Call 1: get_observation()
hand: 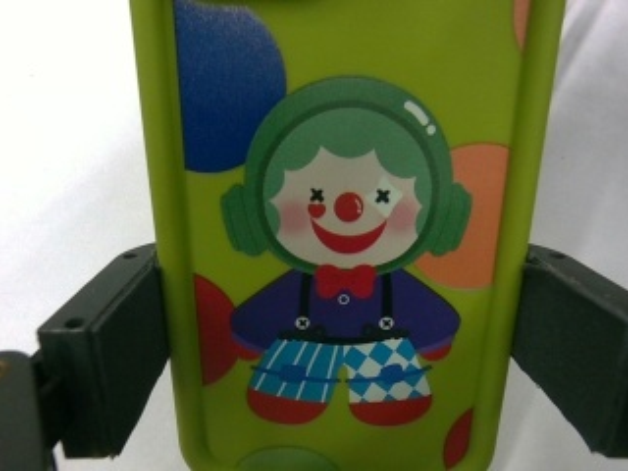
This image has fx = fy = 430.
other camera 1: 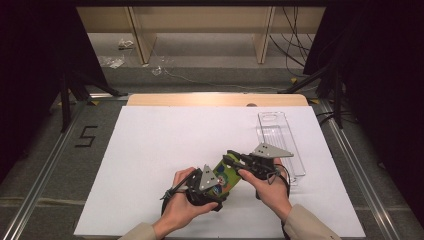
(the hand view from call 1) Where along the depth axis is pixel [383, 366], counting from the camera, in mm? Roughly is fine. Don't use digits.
Eighty-five millimetres
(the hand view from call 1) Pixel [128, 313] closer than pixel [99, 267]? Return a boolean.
True
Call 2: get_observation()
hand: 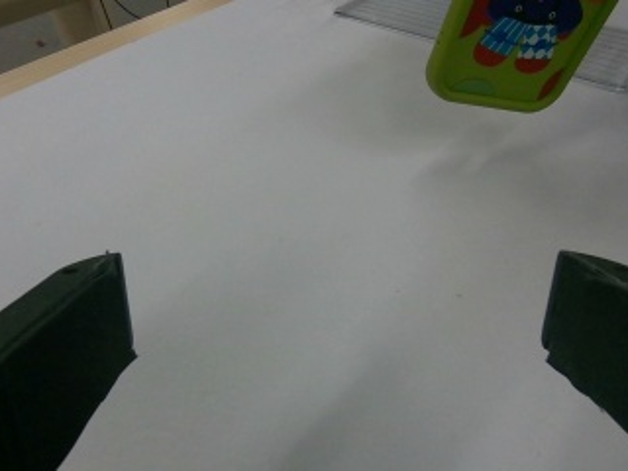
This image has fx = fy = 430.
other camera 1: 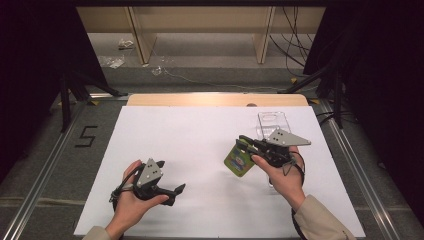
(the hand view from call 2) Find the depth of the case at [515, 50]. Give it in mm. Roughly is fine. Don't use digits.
Two hundred fifteen millimetres
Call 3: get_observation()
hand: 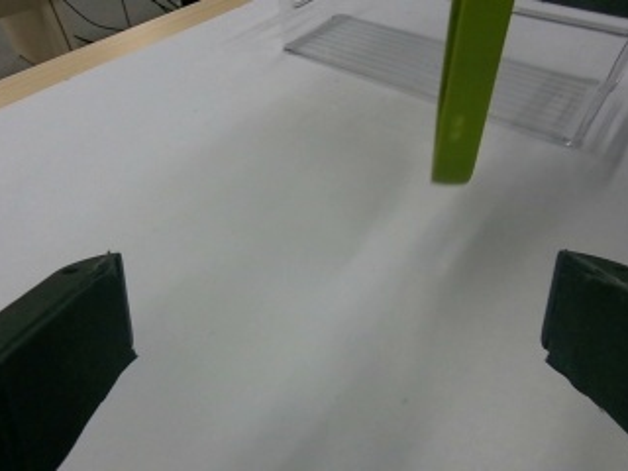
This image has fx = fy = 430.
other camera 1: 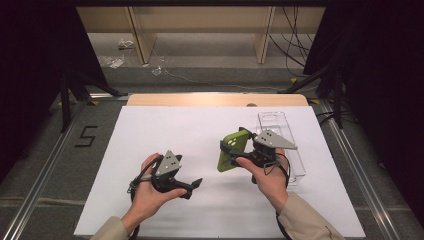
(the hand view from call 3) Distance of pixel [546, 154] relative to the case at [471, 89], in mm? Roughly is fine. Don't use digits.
One hundred seventy-nine millimetres
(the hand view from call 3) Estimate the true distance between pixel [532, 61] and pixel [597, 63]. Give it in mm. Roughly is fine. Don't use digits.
Forty-six millimetres
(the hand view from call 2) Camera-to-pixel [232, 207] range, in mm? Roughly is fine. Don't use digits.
Two hundred thirty-three millimetres
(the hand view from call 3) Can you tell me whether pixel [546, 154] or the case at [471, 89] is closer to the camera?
The case at [471, 89]
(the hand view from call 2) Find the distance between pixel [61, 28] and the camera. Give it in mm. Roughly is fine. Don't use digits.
One thousand six hundred seventy-seven millimetres
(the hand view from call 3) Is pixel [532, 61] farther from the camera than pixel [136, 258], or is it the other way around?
Pixel [532, 61]
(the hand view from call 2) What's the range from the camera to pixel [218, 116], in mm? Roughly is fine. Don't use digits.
Two hundred ninety millimetres
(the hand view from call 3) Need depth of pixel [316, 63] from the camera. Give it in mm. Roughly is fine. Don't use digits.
Three hundred sixty-four millimetres
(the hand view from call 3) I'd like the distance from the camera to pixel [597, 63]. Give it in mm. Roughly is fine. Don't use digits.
Three hundred twenty-seven millimetres
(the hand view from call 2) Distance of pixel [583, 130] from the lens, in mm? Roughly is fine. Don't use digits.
Two hundred seventy-two millimetres
